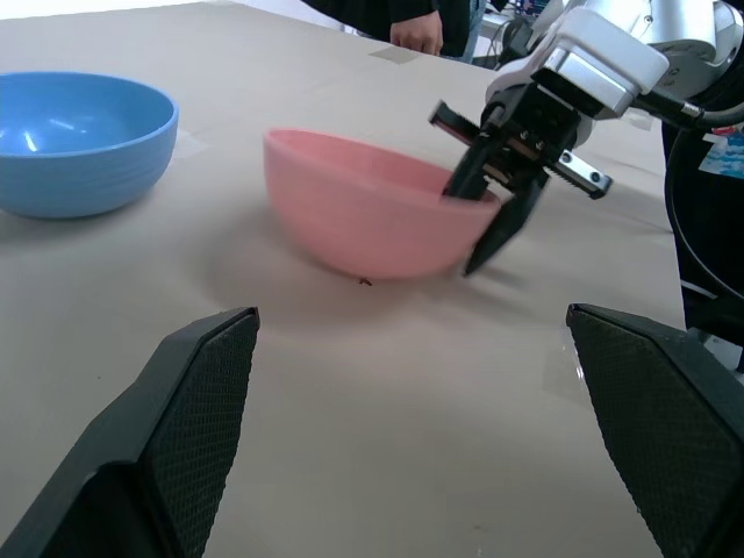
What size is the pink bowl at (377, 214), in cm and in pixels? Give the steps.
Physical size ≈ 11.3 cm
Edge pixels: (268, 182), (474, 243)
Apparent size = √((474 − 268)² + (243 − 182)²) = 215 px
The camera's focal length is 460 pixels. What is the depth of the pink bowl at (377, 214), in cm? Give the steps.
Depth = focal length × physical size ÷ apparent size = 460 × 11.3 ÷ 215 = 24.2 cm
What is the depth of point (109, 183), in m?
0.258
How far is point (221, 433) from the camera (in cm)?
7.9
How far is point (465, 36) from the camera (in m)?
0.942
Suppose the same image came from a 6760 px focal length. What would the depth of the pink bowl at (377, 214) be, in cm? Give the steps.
Depth = focal length × physical size ÷ apparent size = 6760 × 11.3 ÷ 215 = 355.3 cm
